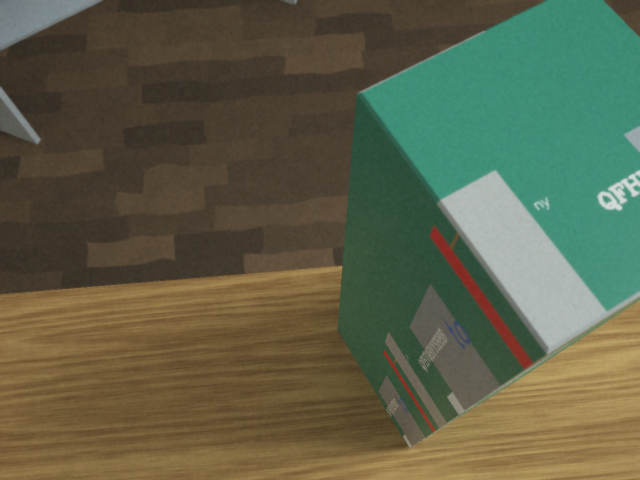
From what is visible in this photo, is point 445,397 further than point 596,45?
Yes

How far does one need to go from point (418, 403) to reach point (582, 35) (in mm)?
148

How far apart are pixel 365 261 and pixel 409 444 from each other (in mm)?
136

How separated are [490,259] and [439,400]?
0.099 m

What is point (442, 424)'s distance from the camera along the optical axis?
8.91 inches

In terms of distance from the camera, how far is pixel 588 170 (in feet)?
0.447

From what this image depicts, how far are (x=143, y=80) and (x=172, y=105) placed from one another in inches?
4.00

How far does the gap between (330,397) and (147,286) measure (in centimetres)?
11.6

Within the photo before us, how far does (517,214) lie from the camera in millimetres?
132

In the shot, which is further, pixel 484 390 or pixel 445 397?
pixel 445 397

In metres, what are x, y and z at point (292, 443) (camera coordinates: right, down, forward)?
(-0.014, 0.101, 0.316)

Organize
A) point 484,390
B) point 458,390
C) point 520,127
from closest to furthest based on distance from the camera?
point 520,127, point 484,390, point 458,390

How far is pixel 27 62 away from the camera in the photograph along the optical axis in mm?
1503

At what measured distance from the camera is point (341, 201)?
4.453 ft

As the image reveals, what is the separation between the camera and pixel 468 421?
0.319 m

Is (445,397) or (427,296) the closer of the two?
(427,296)

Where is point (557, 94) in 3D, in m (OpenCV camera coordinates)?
(0.054, -0.033, 0.144)

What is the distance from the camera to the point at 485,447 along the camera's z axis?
12.39 inches

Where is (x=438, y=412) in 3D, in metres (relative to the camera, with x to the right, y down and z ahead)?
(0.042, 0.061, 0.223)

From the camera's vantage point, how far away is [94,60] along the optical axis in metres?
1.504

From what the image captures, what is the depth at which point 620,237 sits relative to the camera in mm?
130

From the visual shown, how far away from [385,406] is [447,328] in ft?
0.526

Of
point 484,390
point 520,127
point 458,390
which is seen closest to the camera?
point 520,127
